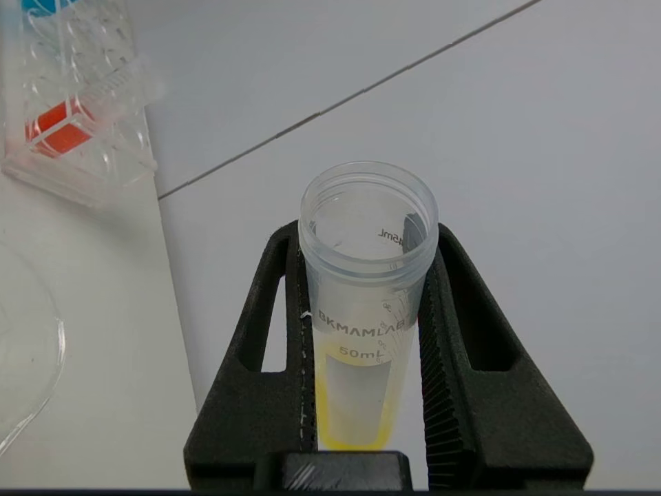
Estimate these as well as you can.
Q1. What's the range from the camera to the spot at (75, 401)? A rough figure will do. Reply in plain English.
A1. 29 centimetres, roughly.

Q2. Distance of the spot at (646, 408) from the lens? A rough figure will do. Reply in plain English.
A2. Approximately 30 centimetres.

Q3. Is the tube at (364, 296) more remote from the camera than the spot at (76, 117)? (Y/N)
A3. N.

